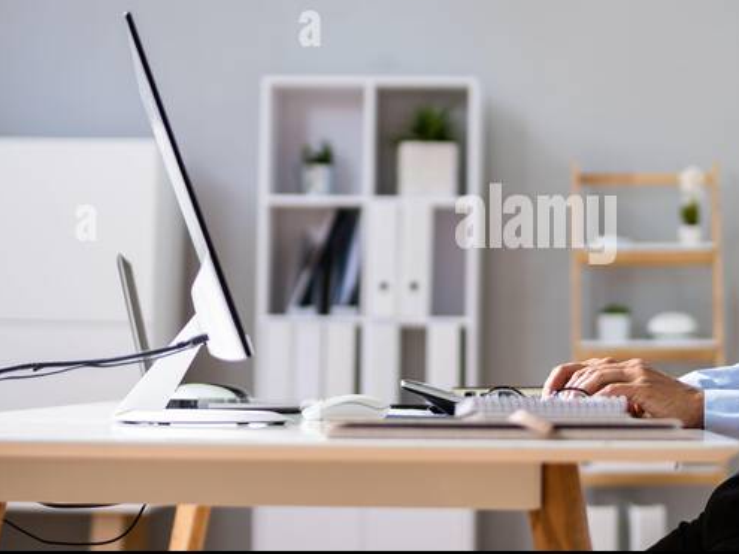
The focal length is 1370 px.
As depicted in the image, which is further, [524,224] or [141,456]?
[524,224]

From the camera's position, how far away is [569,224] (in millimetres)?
4057

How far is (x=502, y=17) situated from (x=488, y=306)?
2.89 feet

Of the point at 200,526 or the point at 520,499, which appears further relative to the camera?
the point at 200,526

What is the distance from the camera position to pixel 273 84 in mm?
3982

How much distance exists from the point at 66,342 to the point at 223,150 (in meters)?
0.77

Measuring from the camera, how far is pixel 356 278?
3.88m

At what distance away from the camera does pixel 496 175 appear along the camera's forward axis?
13.4 feet

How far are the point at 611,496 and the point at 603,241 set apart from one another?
781mm

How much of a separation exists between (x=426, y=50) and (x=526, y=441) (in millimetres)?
3032

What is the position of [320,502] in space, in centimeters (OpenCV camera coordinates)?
(-5, 22, 137)

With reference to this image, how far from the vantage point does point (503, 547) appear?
3983mm

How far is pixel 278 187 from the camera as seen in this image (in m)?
4.15

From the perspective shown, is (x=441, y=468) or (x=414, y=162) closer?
(x=441, y=468)

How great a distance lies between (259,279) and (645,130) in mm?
1232

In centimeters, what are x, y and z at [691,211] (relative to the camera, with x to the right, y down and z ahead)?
(92, -19, 382)

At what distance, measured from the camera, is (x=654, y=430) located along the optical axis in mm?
1291

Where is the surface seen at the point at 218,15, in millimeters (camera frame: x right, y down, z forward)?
(-453, -797, 4269)

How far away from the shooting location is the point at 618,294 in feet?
13.3

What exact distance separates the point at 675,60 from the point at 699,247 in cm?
65

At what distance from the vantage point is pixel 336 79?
12.8 feet

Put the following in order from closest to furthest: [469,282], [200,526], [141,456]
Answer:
[141,456] < [200,526] < [469,282]

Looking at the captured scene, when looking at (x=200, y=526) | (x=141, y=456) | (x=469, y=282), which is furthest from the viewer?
(x=469, y=282)
